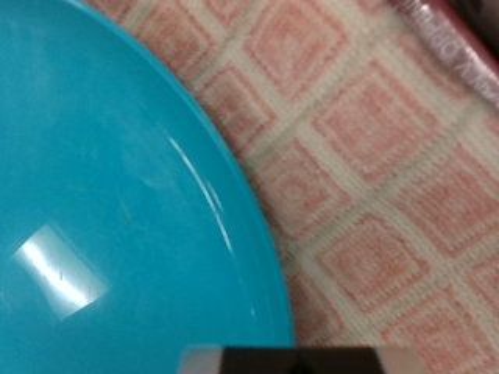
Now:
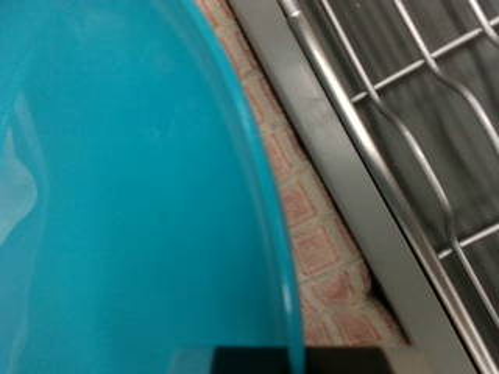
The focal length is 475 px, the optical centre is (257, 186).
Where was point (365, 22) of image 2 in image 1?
out of view
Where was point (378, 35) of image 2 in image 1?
out of view
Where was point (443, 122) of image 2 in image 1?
out of view
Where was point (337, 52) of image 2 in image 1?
out of view
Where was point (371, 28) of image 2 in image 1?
out of view
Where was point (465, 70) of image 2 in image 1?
out of view
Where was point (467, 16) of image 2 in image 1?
out of view
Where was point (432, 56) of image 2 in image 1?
out of view
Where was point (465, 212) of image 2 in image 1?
out of view
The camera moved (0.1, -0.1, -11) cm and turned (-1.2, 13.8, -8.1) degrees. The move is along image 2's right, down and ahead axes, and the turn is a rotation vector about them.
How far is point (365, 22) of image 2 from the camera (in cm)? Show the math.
Match in image 1: out of view, so can't triangulate
Depth ≈ 25.7 cm
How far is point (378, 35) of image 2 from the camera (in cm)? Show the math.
Match in image 1: out of view, so can't triangulate
Depth ≈ 25.6 cm
